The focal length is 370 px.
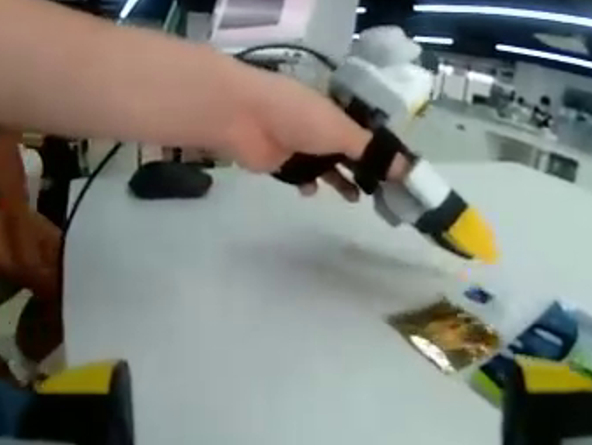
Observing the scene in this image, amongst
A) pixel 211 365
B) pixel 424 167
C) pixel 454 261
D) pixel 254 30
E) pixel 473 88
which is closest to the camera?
pixel 211 365

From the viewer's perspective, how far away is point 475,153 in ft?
8.100

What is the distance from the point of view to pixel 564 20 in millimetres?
3058

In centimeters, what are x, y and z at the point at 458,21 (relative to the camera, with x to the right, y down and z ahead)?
(228.0, -284.9, 430.7)

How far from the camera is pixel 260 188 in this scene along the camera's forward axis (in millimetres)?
462

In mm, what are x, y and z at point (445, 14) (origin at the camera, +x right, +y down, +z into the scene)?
(2129, -2986, 4374)

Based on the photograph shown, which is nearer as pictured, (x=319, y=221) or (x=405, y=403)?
(x=405, y=403)

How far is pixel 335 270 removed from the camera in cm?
29.6

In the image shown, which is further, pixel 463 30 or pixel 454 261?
pixel 463 30

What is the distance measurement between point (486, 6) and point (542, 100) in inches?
57.67

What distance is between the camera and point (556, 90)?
3.747 metres

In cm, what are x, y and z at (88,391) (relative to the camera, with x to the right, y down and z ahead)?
(-5.9, 4.8, 8.5)

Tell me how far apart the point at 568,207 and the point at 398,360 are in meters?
0.613

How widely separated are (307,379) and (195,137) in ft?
0.534

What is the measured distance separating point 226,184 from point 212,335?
27.7 cm

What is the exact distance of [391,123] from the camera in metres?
0.254

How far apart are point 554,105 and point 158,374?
17.305ft

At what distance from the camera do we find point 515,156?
8.286ft

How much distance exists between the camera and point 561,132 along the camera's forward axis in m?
3.427

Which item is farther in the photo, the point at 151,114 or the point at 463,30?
the point at 463,30

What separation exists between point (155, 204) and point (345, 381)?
282 millimetres

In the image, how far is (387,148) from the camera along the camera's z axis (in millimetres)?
246

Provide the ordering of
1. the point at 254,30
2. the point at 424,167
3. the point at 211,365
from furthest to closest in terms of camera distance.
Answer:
the point at 254,30 → the point at 424,167 → the point at 211,365
